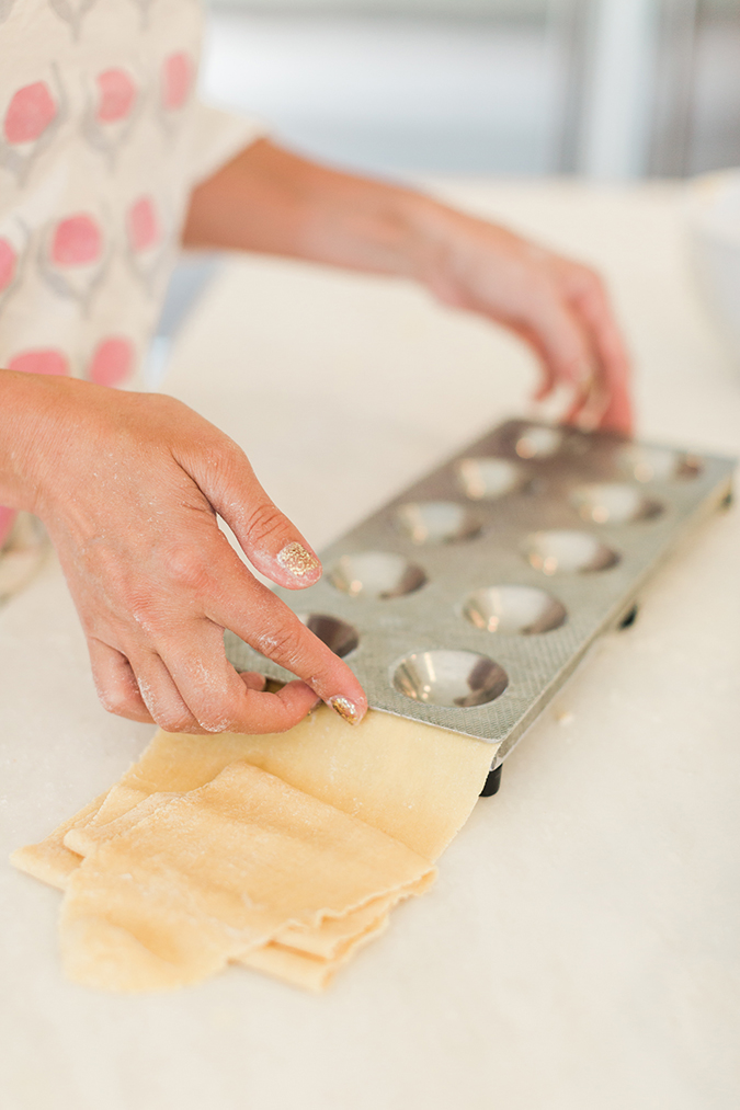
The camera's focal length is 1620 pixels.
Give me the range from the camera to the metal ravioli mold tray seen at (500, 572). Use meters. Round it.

0.68

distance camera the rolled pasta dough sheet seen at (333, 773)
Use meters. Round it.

0.59

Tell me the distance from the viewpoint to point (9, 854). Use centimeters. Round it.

57

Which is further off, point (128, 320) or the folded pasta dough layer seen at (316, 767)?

point (128, 320)

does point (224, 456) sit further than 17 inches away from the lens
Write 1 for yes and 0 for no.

1

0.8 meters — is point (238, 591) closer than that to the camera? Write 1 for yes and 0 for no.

1

